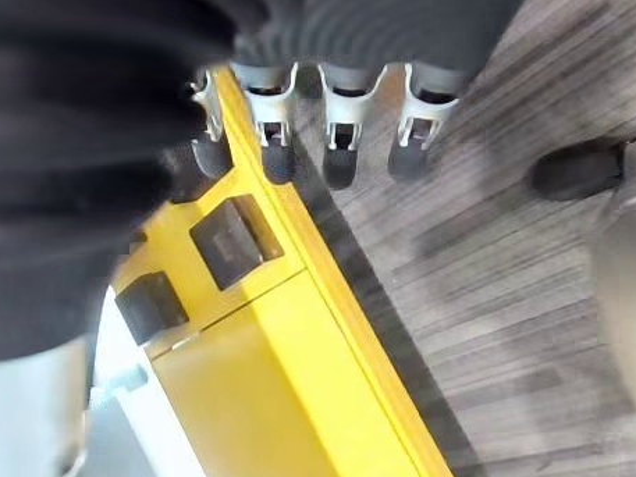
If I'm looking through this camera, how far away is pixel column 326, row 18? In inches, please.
Around 3 inches.
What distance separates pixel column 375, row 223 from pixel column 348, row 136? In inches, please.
24 inches
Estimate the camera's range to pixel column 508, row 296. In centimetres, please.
Pixel column 508, row 296 sits about 69 centimetres away.
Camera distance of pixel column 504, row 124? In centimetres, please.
Close to 65 centimetres.
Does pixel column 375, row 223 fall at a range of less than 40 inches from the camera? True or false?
True
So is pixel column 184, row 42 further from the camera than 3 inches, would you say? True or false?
False
